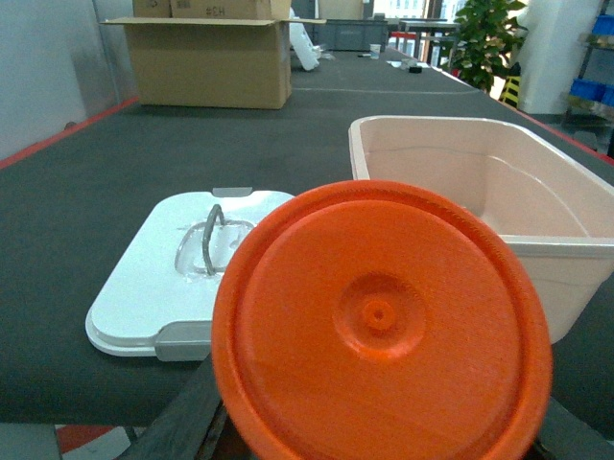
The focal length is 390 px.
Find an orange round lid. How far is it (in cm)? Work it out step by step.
Pixel: (380, 330)
Endpoints: (213, 320), (544, 320)
Apparent size = 544 − 213 = 331 px
Actual size ≈ 5.4 cm
Distance = focal length × actual size / apparent size = 390 × 5.4 / 331 = 6.4 cm
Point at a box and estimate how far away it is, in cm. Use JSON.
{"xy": [544, 203], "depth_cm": 44.5}
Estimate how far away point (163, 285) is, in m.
0.44
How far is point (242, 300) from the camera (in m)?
0.06
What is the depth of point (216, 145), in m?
0.92
